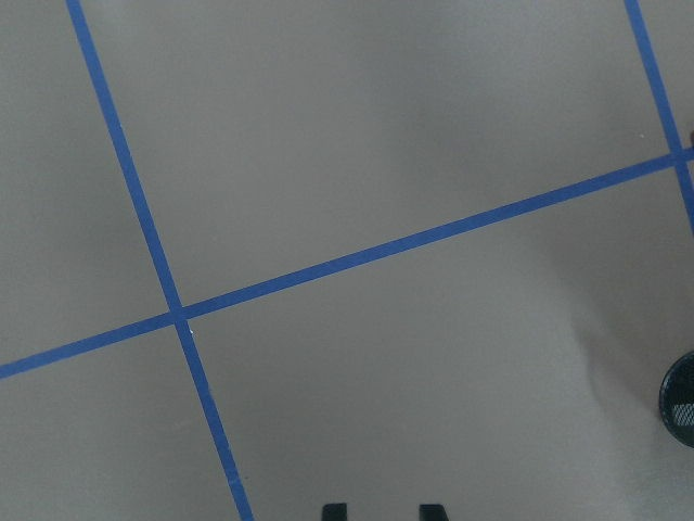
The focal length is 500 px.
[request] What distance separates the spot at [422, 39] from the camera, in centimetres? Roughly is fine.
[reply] 38 centimetres
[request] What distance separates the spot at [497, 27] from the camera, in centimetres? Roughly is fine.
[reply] 38 centimetres
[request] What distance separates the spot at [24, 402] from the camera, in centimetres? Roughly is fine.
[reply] 39 centimetres
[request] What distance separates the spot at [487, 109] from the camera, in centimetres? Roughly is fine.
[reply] 38 centimetres
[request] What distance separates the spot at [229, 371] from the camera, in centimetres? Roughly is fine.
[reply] 39 centimetres
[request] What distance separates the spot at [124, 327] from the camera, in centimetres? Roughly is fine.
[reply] 39 centimetres
